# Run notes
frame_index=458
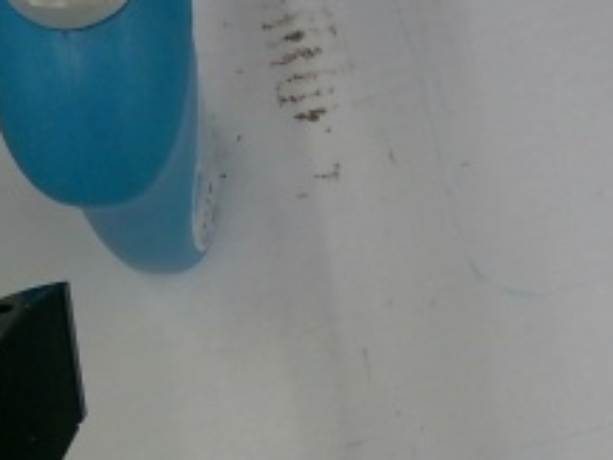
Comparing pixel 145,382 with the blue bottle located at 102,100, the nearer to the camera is the blue bottle located at 102,100.
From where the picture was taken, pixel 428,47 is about thirty-four centimetres away.
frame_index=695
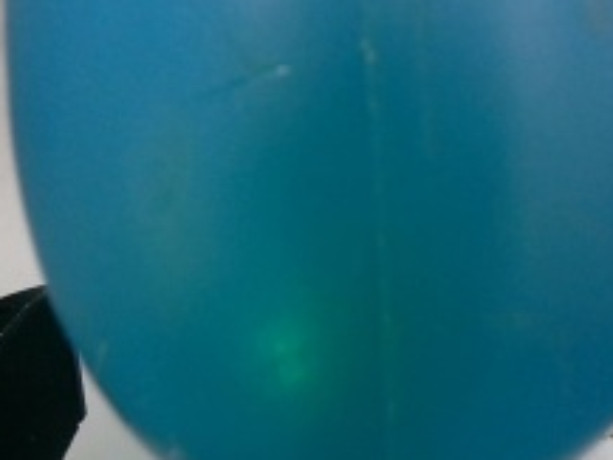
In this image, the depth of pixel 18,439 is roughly eight centimetres.
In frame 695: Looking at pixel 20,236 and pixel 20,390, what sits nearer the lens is pixel 20,390.
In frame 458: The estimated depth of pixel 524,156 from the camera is thirty-three centimetres.
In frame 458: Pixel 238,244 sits thirty-one centimetres from the camera.
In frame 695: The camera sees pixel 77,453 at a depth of eighteen centimetres.
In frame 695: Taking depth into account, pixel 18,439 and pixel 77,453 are twelve centimetres apart.
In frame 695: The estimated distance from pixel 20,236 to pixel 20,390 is eighteen centimetres.
